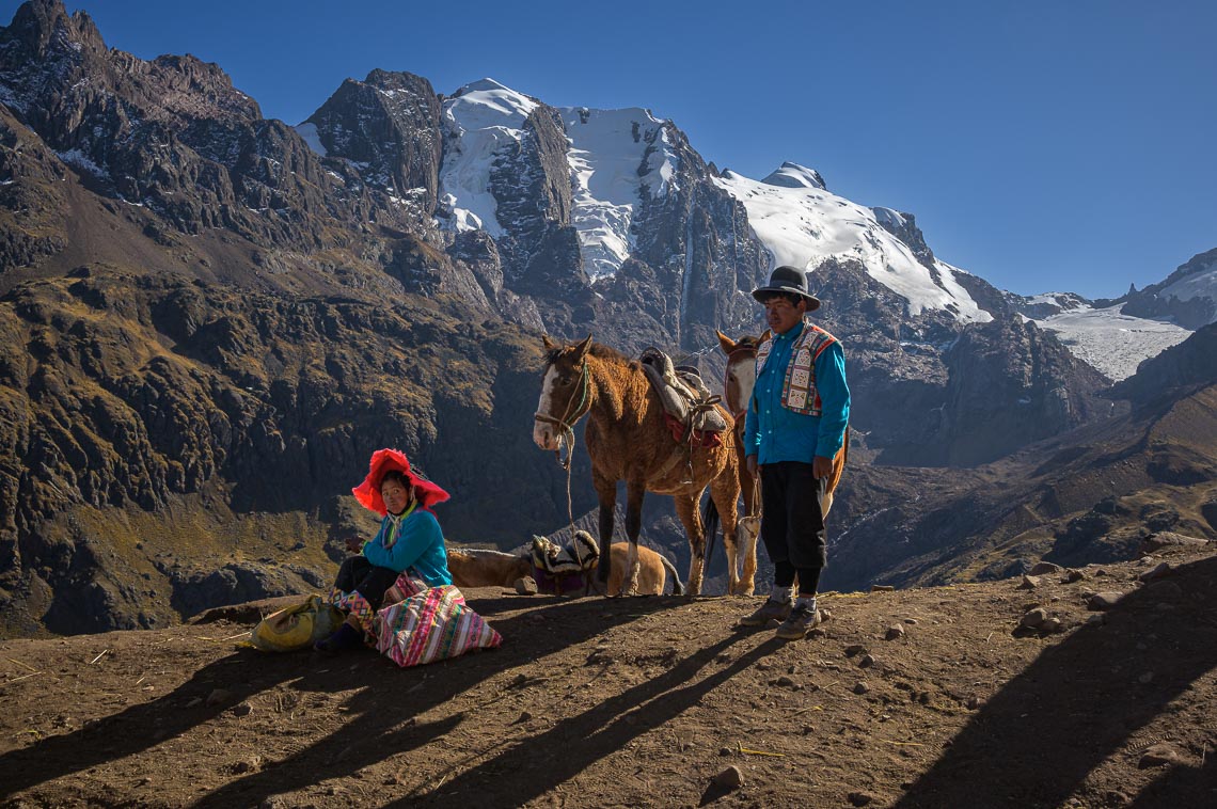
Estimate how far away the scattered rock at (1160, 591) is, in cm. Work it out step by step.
Edges: (1143, 591), (1182, 591)
Real size ~ 33.9 cm
Size in pixels = 1182 - 1143 = 39 px
Focal length ~ 900 px
Depth = focal length * real size / size in pixels = 900 * 33.9 / 39 = 782.3 cm
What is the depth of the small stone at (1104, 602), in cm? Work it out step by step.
Edges: (1088, 600), (1124, 597)
Real size ~ 32.0 cm
Size in pixels = sqrt((1124 - 1088)**2 + (600 - 597)**2) = 36 px
Depth = focal length * real size / size in pixels = 900 * 32.0 / 36 = 800.0 cm
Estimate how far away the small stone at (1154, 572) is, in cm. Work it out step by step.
Edges: (1140, 581), (1171, 565)
Real size ~ 32.6 cm
Size in pixels = sqrt((1171 - 1140)**2 + (581 - 565)**2) = 35 px
Depth = focal length * real size / size in pixels = 900 * 32.6 / 35 = 838.3 cm
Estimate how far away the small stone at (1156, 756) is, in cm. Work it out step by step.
Edges: (1138, 762), (1180, 756)
Real size ~ 26.6 cm
Size in pixels = sqrt((1180 - 1138)**2 + (762 - 756)**2) = 42 px
Depth = focal length * real size / size in pixels = 900 * 26.6 / 42 = 570.0 cm
